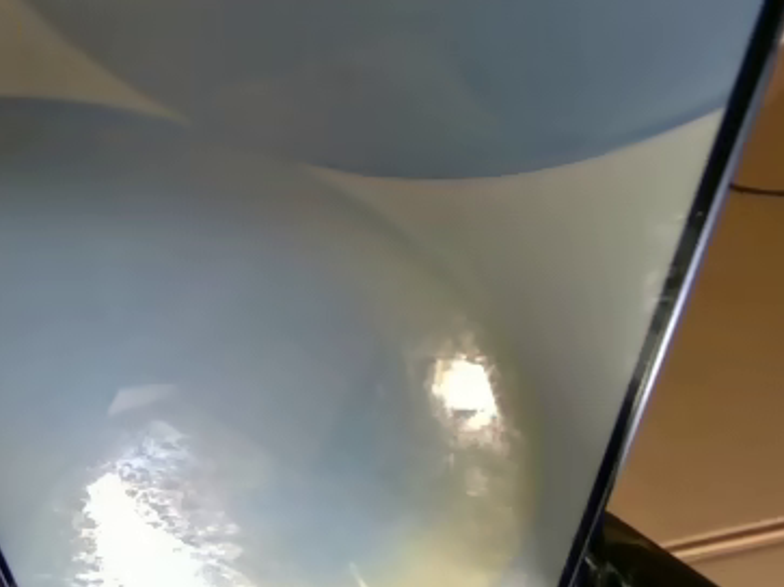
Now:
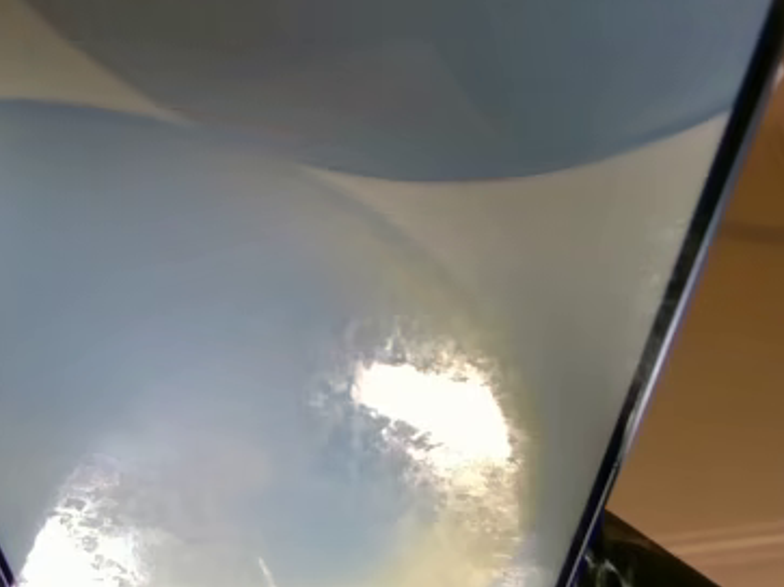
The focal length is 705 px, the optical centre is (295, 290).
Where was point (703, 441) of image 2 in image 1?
[783, 412]
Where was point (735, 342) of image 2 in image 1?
out of view
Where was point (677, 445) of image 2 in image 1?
[755, 419]
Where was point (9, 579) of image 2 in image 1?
moved
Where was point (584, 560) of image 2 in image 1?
on the gripper
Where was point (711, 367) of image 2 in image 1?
[781, 335]
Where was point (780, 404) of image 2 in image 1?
out of view
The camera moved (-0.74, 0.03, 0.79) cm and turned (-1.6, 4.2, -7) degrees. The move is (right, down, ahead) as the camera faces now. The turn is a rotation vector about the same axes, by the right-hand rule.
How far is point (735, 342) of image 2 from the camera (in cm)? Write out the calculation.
In image 1: out of view, so can't triangulate
Depth ≈ 78.4 cm
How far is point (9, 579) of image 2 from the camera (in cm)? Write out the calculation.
In image 1: it moved, so can't triangulate
Depth ≈ 9.0 cm
